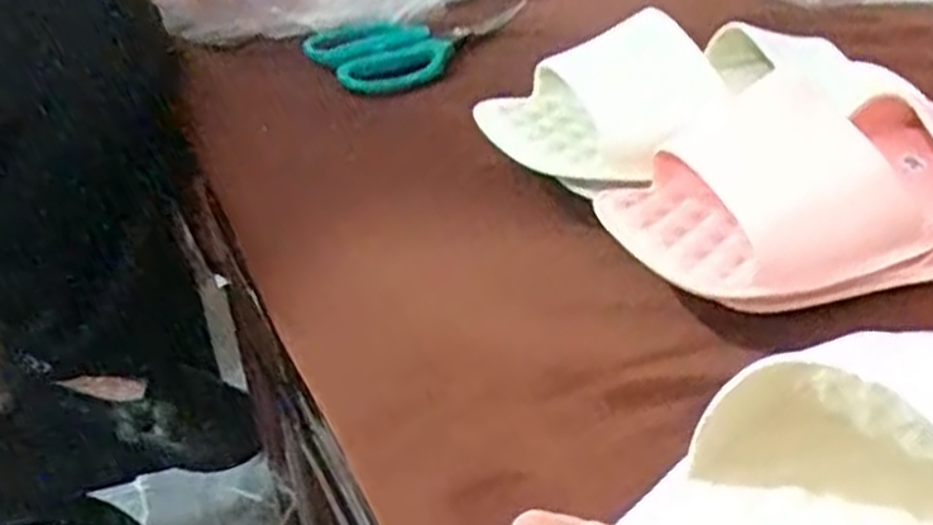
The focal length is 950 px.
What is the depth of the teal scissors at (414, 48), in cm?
61.3
